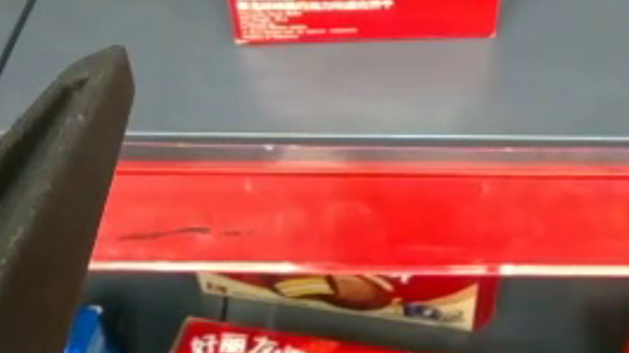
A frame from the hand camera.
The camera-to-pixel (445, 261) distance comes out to 0.26 m.
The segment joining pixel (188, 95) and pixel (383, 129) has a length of 0.07 m.
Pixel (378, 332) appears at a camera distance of 0.63 m.
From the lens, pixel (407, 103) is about 0.26 m away.
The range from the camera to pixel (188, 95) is 0.27 m.
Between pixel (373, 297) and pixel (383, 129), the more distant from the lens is pixel (373, 297).
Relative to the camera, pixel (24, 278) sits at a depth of 0.09 m.
